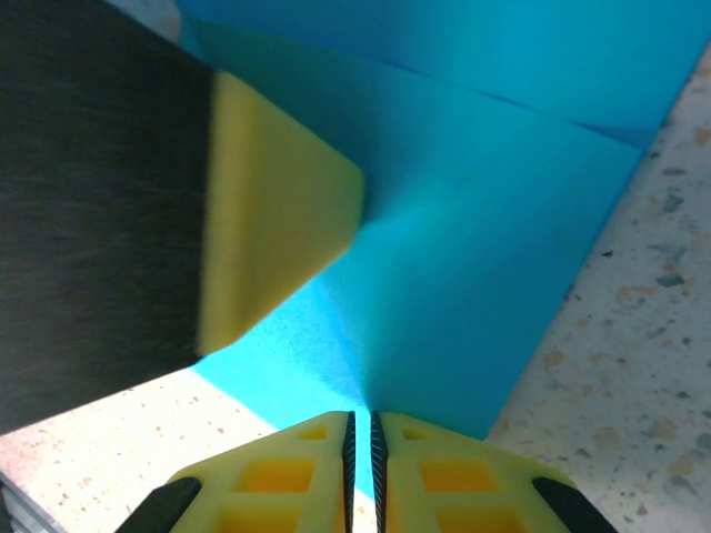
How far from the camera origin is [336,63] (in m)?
0.081

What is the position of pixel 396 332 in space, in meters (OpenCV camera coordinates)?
(0.008, 0.013, 0.092)

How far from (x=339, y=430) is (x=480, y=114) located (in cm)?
6.0

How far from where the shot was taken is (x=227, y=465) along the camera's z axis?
6.6 centimetres

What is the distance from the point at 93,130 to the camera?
0.044m

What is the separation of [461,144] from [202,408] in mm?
112

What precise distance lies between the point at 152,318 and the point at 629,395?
0.075m

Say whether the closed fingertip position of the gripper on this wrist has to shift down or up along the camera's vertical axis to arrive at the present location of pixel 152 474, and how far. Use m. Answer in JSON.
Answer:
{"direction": "down", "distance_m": 0.045}

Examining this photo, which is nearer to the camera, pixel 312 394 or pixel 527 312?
pixel 527 312

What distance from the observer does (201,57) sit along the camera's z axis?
9.6 centimetres

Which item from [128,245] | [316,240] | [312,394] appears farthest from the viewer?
[312,394]

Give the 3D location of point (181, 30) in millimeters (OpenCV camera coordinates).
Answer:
(-39, -54, 96)

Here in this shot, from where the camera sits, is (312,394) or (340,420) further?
(312,394)

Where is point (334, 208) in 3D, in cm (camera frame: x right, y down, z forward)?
(-0.4, -1.0, 7.3)

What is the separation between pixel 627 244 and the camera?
0.218 feet

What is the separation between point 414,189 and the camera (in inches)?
3.16

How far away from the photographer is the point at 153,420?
0.507 feet

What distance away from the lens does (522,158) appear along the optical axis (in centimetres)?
6.9

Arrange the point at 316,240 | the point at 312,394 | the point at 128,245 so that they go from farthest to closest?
the point at 312,394 → the point at 316,240 → the point at 128,245

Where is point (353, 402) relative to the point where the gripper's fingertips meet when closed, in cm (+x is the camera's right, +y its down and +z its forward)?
(-0.2, -0.3, 1.1)

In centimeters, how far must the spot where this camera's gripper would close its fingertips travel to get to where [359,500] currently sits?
3.4

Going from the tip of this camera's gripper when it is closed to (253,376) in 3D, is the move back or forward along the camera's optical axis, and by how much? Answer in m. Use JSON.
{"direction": "forward", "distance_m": 0.027}

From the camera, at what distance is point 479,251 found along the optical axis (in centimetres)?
7.8

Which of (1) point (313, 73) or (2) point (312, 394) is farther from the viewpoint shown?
(2) point (312, 394)

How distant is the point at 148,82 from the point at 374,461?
8.2 cm

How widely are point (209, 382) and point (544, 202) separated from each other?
107mm

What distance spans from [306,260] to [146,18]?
0.077 metres
